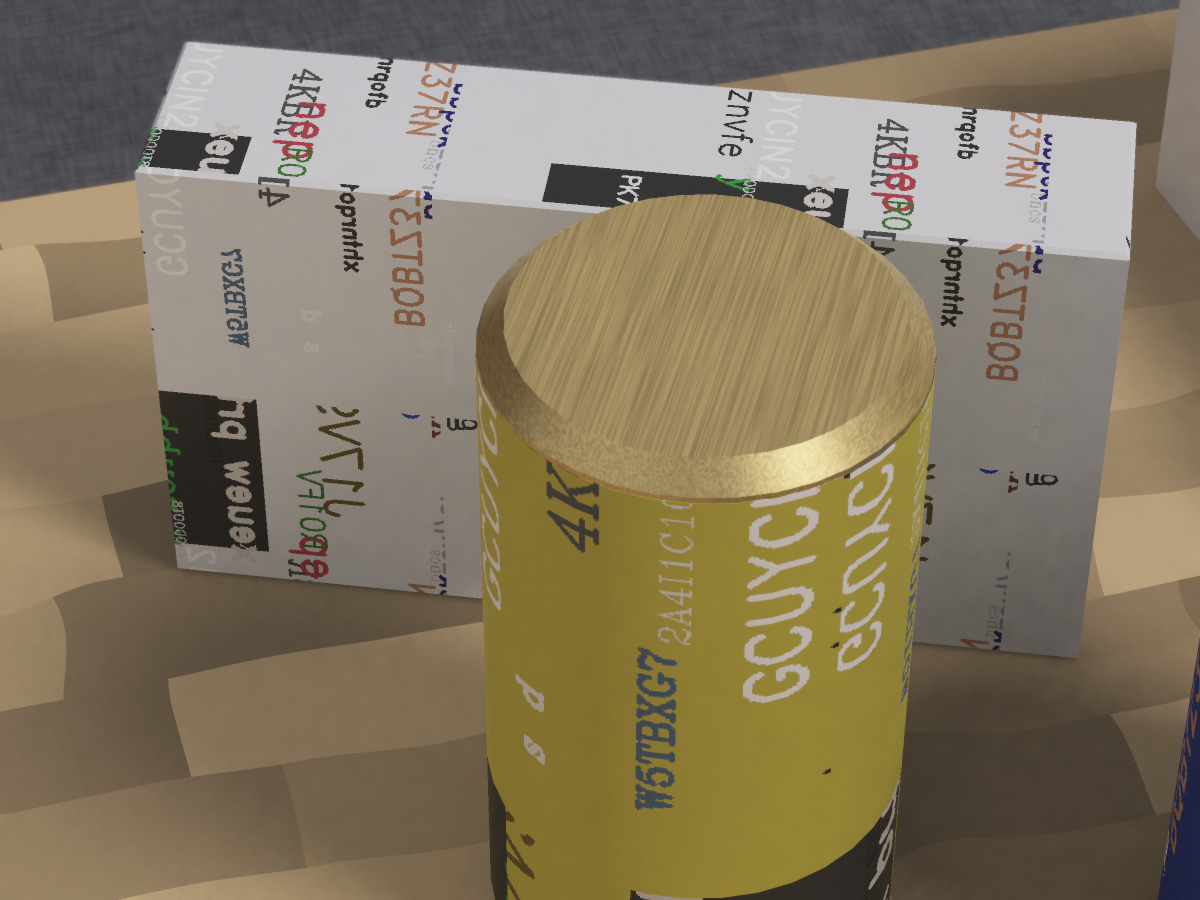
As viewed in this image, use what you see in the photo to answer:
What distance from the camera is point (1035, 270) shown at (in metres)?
0.57

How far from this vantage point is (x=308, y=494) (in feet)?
2.07

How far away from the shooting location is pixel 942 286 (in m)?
0.58

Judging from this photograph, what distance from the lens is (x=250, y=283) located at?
0.60 meters

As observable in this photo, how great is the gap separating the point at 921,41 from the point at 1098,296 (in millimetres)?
1542

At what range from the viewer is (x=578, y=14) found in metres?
2.12

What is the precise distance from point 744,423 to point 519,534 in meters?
0.04

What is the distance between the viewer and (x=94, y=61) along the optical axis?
6.837 ft

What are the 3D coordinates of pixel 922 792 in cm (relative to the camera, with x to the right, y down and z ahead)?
(5.5, 5.8, 60.9)

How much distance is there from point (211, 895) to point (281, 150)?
12.3 cm

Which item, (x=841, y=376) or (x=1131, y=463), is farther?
(x=1131, y=463)

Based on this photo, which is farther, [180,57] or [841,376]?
[180,57]

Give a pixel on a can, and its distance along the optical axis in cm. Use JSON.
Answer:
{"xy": [699, 554], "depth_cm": 49.7}

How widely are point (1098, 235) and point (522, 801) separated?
12.9 cm

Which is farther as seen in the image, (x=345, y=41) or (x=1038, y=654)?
(x=345, y=41)

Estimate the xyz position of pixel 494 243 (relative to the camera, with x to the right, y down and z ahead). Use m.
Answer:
(-0.017, -0.034, 0.586)

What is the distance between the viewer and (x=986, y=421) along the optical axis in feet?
1.96

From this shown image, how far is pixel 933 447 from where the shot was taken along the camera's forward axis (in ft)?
1.98
